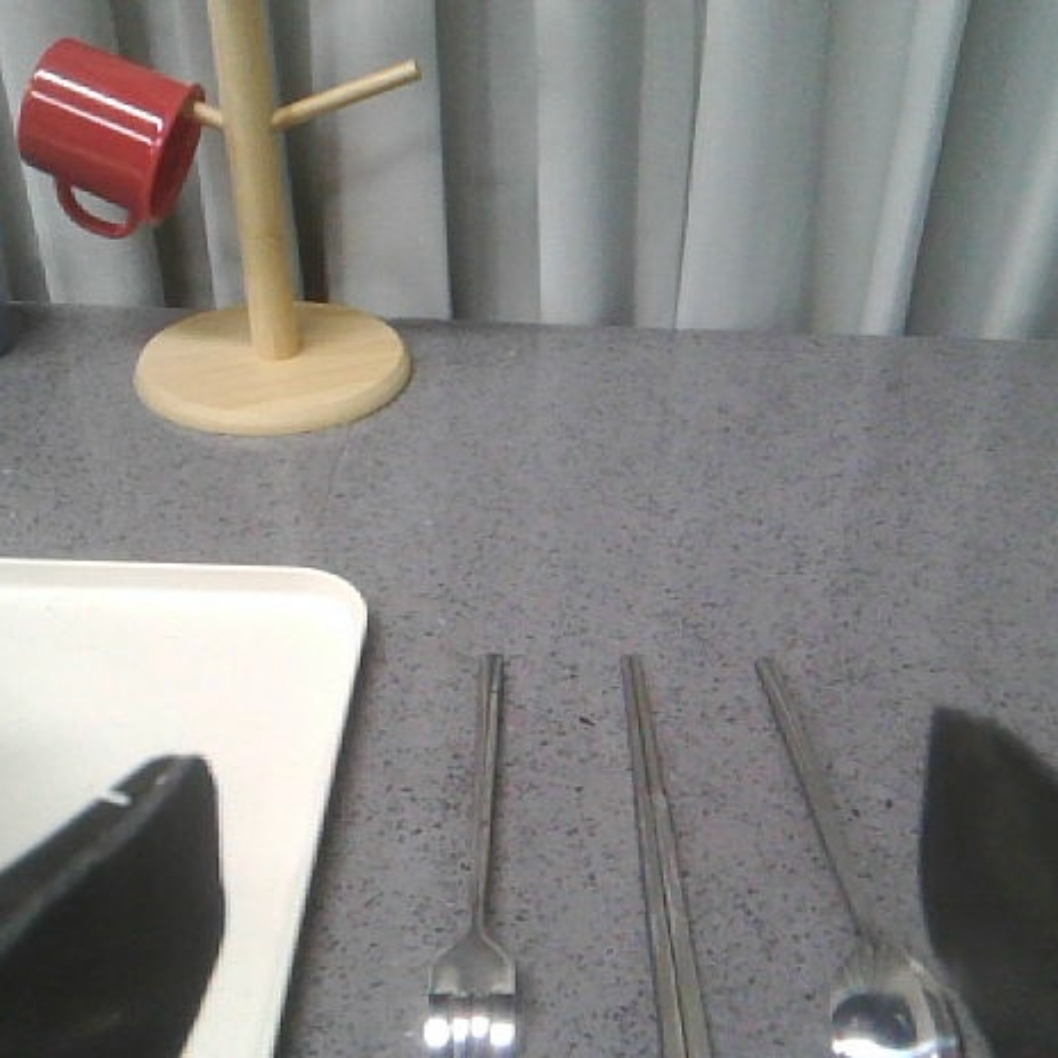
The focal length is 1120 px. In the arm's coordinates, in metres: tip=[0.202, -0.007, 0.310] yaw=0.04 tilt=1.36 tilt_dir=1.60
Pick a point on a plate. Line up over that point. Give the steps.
Plate: pixel (5, 685)
Going straight down, the gripper lands: below the picture
Error right in the picture ≈ -0.211 m
Error up in the picture ≈ 0.240 m
Picture right, in the arm's axes = (cos(yaw), sin(yaw)) = (cos(0.04), sin(0.04)) = (0.999, 0.040)
Picture up, in the arm's axes = (-sin(yaw), cos(yaw)) = (-0.040, 0.999)
Move = error right * picture right + error up * picture up = -0.211 * (0.999, 0.040) + 0.240 * (-0.040, 0.999) = (-0.220, 0.231) m
Goal = tip + move = (0.202, -0.007) + (-0.220, 0.231) = (-0.018, 0.224) m
Distance to move = sqrt((-0.220)^2 + 0.231^2) = 0.319 m
Lined up before moving (within 0.02 m)? 0.319 >= 0.02, so no
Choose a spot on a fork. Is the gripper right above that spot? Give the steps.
Fork: pixel (470, 1031)
Going straight down, the gripper lands: below the picture
Error right in the picture ≈ -0.030 m
Error up in the picture ≈ 0.105 m
Picture right, in the arm's axes = (cos(yaw), sin(yaw)) = (cos(0.04), sin(0.04)) = (0.999, 0.040)
Picture up, in the arm's axes = (-sin(yaw), cos(yaw)) = (-0.040, 0.999)
Move = error right * picture right + error up * picture up = -0.030 * (0.999, 0.040) + 0.105 * (-0.040, 0.999) = (-0.034, 0.104) m
Goal = tip + move = (0.202, -0.007) + (-0.034, 0.104) = (0.168, 0.097) m
Distance to move = sqrt((-0.034)^2 + 0.104^2) = 0.109 m
Lined up (within 0.02 m)? 0.109 >= 0.02, so no
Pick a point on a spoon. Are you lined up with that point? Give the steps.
Spoon: pixel (892, 1020)
Going straight down, the gripper lands: below the picture
Error right in the picture ≈ 0.090 m
Error up in the picture ≈ 0.114 m
Picture right, in the arm's axes = (cos(yaw), sin(yaw)) = (cos(0.04), sin(0.04)) = (0.999, 0.040)
Picture up, in the arm's axes = (-sin(yaw), cos(yaw)) = (-0.040, 0.999)
Move = error right * picture right + error up * picture up = 0.090 * (0.999, 0.040) + 0.114 * (-0.040, 0.999) = (0.085, 0.117) m
Goal = tip + move = (0.202, -0.007) + (0.085, 0.117) = (0.287, 0.110) m
Distance to move = sqrt(0.085^2 + 0.117^2) = 0.145 m
Lined up (within 0.02 m)? 0.145 >= 0.02, so no
